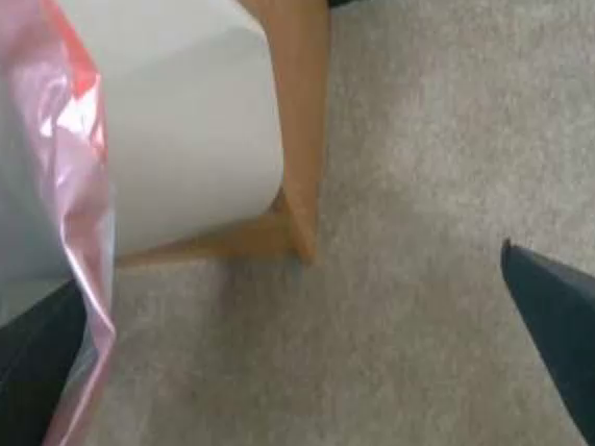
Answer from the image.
Please determine whether the point at column 255, row 445 is closer to the camera than the point at column 415, row 63. Return a boolean.

True

how far is it the point at column 242, row 422 to the point at column 255, row 445
(Unit: metres)

0.024

Guess how far the point at column 124, row 363 is from the lens. (Unit: metres)

0.574

If I'm looking through this camera, how far away is the point at column 242, row 422? (Unit: metres)

0.504

what depth is the point at column 378, row 330 at
(Unit: metres)

0.504

Please report the distance between the lens and the point at column 256, row 262. (Unit: metres)

0.580

Estimate how far from the lens the point at column 391, row 54 is. (Unit: metres)

0.658

